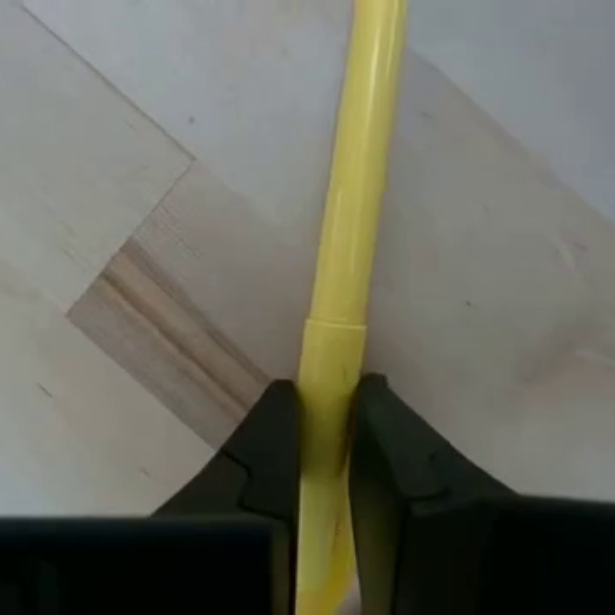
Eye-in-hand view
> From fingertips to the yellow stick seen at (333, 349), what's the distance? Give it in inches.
0.6 inches
